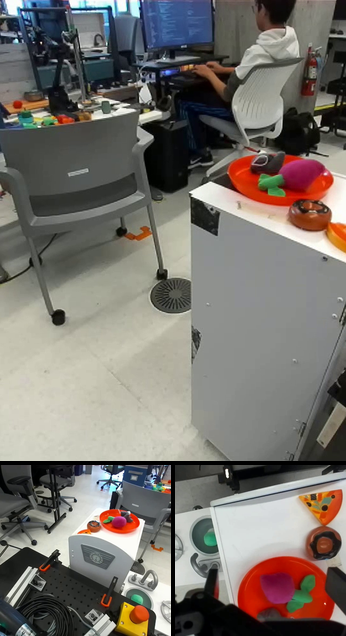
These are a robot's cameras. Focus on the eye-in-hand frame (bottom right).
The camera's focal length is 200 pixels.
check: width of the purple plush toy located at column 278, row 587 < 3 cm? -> No
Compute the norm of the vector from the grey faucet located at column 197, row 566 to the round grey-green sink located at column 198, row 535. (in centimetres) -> Around 17.6 cm
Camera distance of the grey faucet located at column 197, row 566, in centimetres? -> Around 65.9 cm
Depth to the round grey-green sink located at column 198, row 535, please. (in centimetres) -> Around 79.1 cm
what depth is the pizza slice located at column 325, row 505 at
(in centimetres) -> Around 33.5 cm
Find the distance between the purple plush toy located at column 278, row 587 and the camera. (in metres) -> Around 0.355 m
